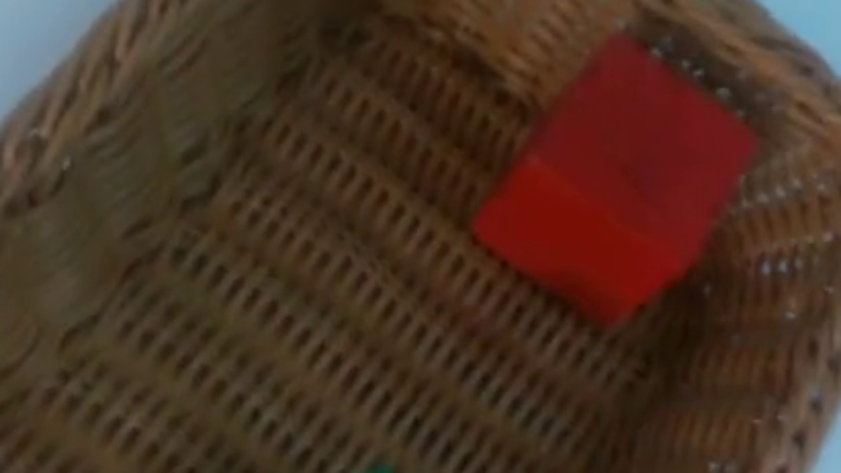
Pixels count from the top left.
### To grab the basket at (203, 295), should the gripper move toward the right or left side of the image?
left

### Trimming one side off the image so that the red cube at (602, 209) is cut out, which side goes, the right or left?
right

